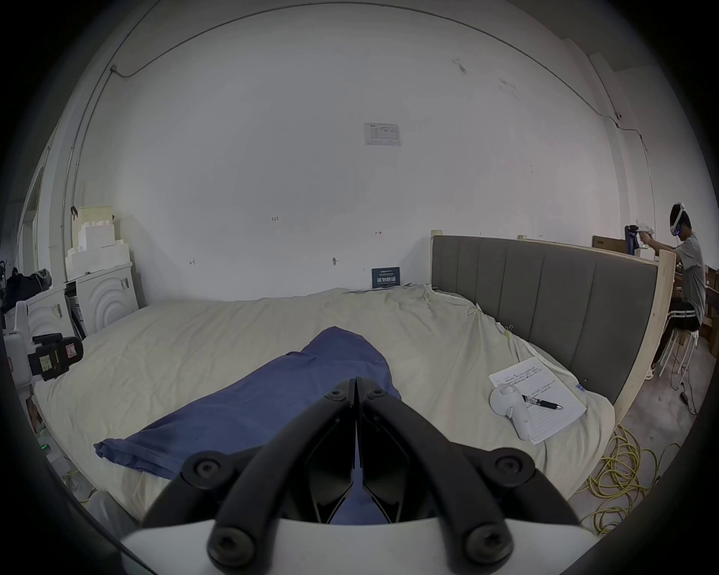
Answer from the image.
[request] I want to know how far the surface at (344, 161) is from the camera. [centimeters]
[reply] 112.1 cm
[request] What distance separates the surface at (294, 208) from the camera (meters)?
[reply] 1.160 m
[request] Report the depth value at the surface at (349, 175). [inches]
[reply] 45.1 in
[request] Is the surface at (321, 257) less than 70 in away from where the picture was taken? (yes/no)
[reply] yes
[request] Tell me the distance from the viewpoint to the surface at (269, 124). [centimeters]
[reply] 99.8 cm
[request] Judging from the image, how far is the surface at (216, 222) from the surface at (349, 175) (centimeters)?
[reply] 88.8 cm
